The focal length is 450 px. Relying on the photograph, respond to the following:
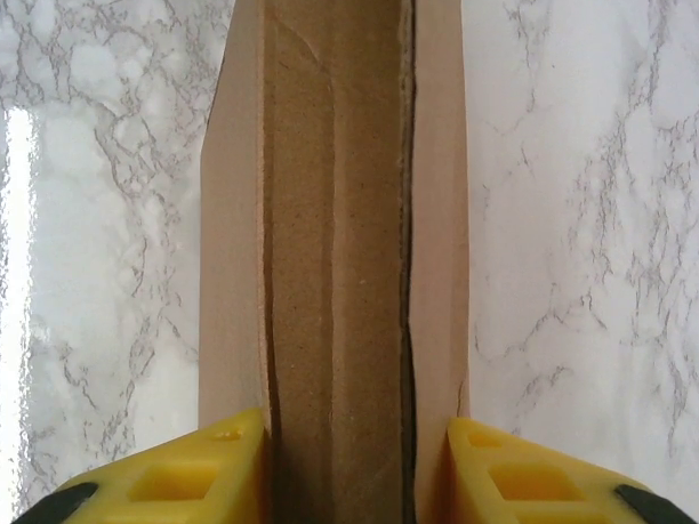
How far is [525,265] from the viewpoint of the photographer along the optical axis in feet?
0.963

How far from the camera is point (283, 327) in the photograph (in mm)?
81

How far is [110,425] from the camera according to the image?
0.217 m

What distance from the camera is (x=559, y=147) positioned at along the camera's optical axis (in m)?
0.313

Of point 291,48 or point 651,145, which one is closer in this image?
point 291,48

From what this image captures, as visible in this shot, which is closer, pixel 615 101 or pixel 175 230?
pixel 175 230

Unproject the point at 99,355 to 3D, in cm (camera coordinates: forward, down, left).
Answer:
(21.9, 4.6, 12.2)

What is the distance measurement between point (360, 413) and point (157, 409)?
0.597 ft

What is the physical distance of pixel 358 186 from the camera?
7.9cm

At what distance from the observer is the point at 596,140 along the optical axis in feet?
1.060

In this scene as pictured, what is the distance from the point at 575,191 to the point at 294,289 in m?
0.291

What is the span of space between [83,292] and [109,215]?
0.041 meters

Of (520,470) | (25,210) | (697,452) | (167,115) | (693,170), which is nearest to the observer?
(520,470)

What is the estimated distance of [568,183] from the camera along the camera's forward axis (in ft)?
1.021

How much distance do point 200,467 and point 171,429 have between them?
0.574 feet

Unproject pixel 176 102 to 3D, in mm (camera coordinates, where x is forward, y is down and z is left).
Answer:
(245, -87, 94)

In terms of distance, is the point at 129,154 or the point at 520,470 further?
the point at 129,154

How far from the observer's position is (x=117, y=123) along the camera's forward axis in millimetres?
235

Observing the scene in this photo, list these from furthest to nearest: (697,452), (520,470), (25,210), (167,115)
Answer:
(697,452) > (167,115) > (25,210) > (520,470)

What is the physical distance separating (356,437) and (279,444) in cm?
1.5

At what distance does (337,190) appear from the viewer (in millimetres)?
79

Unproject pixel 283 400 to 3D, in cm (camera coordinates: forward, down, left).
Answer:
(8.1, 2.5, 1.2)

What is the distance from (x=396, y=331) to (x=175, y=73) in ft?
0.751
